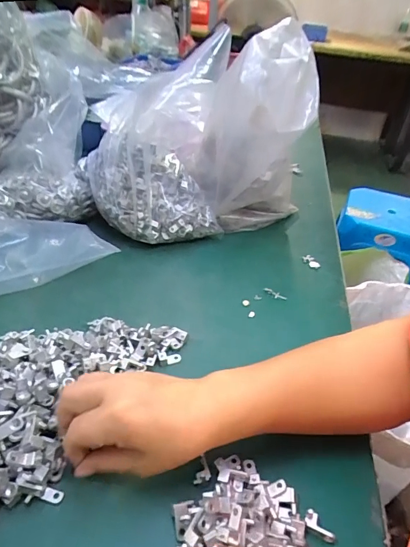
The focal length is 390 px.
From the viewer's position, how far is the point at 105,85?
30.17 inches

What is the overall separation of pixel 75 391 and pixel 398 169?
2.37m

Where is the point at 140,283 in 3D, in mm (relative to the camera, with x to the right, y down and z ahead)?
(-81, 12, 485)

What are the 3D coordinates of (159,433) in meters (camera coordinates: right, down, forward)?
(-0.032, 0.111, 0.270)

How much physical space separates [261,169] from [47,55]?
33.27 inches

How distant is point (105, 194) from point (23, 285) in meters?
0.18

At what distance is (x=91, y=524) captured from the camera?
11.15 inches

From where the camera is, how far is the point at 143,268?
51.8cm

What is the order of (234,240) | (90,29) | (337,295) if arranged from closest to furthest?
1. (337,295)
2. (234,240)
3. (90,29)

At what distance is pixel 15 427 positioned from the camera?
0.30m

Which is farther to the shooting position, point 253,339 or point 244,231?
point 244,231

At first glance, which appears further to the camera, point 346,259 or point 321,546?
point 346,259

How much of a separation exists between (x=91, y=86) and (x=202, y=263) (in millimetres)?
481

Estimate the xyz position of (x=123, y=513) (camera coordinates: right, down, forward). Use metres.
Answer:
(-0.060, 0.178, 0.289)

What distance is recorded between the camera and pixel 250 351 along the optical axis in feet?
1.42

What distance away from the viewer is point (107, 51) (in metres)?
1.68

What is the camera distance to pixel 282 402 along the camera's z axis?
0.969 feet

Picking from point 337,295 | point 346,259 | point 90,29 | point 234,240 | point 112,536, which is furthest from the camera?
point 90,29

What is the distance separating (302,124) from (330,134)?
2034mm

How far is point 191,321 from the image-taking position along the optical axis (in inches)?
18.04

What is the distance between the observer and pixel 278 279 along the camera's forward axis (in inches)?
21.10

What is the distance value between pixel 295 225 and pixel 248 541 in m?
0.47
